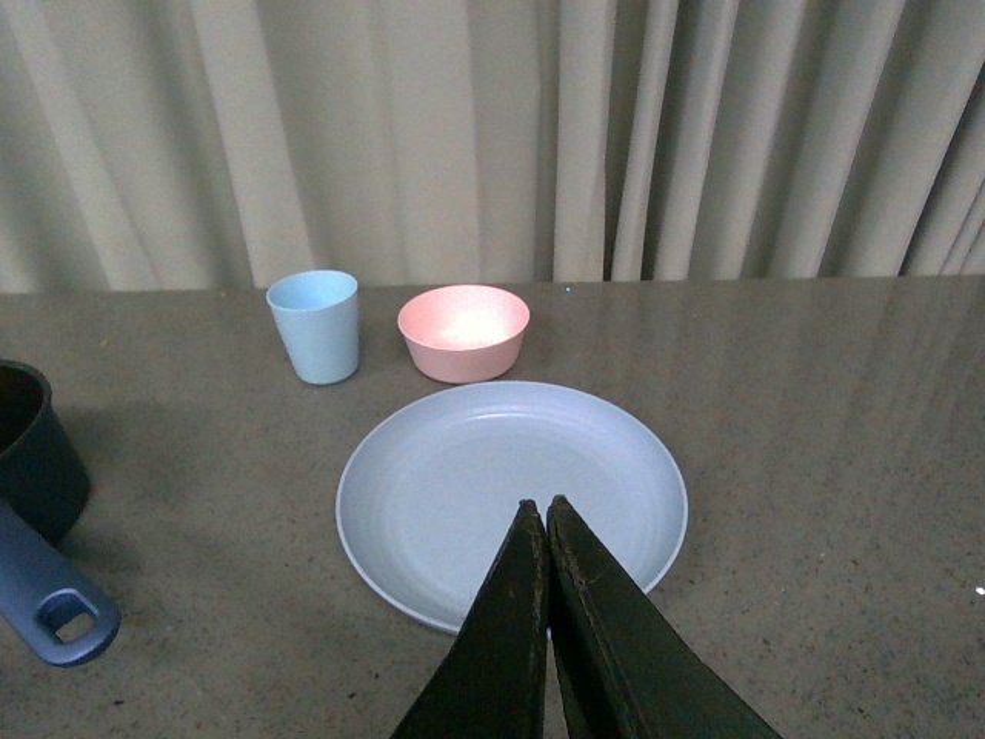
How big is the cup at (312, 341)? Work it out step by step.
Physical size ≈ 10.0 cm
Edge pixels: (312, 271), (312, 382)
Size in the image = 382 - 271 = 111 px
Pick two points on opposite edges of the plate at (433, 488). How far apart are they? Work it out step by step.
Physical size ≈ 21.6 cm
Edge pixels: (341, 535), (675, 462)
Size in the image = √((675 - 341)² + (535 - 462)²) = 342 px
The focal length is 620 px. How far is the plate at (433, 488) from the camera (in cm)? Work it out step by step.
Depth = focal length × physical size / size in the image = 620 × 21.6 / 342 = 39.2 cm
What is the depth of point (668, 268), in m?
0.70
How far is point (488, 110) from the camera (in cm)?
59.9
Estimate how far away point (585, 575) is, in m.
0.08
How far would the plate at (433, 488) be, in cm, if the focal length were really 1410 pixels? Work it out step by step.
Depth = focal length × physical size / size in the image = 1410 × 21.6 / 342 = 89.1 cm
